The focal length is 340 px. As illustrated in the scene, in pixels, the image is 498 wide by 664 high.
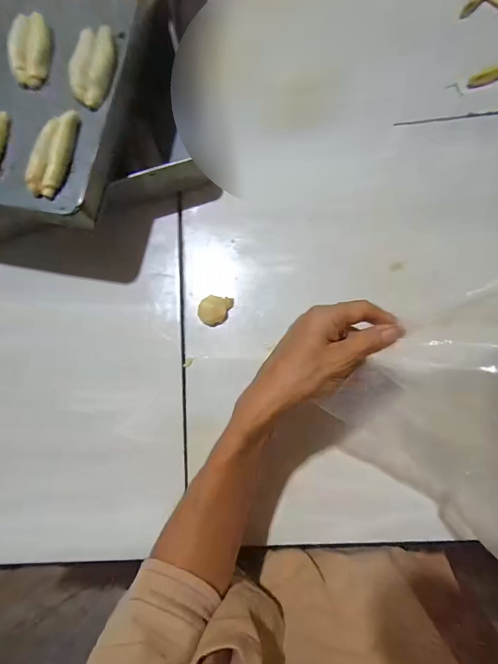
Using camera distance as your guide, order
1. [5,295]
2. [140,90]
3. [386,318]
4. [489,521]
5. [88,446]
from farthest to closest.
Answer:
[88,446] → [5,295] → [140,90] → [489,521] → [386,318]

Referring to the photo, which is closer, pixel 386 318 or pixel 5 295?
pixel 386 318

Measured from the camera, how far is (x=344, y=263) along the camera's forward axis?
1.483 ft

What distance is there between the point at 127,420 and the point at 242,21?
2.499 ft

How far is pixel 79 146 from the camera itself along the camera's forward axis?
1.345 ft

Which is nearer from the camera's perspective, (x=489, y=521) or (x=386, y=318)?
(x=386, y=318)

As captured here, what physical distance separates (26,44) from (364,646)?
2.305 feet

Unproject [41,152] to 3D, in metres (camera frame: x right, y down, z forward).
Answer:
(-0.232, -0.201, 0.386)

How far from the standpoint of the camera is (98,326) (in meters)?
0.595

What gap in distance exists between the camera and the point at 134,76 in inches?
15.49

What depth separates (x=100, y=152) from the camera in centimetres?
37.3

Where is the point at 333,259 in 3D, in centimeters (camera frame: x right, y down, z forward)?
(11.1, -9.5, 45.4)

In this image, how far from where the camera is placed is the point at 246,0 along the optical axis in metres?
0.616

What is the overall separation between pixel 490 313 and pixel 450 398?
0.099 m

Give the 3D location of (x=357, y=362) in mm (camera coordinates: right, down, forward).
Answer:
(89, 25, 281)

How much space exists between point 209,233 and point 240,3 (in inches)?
19.54

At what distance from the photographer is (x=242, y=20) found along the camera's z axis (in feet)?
2.091

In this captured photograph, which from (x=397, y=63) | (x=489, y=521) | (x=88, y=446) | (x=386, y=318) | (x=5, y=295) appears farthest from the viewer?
(x=397, y=63)

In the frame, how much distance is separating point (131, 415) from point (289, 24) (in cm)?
78.4

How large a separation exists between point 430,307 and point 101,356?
0.515 m

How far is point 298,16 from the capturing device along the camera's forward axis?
63.9cm

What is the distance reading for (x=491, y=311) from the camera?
0.357 m

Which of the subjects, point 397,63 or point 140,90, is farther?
point 397,63
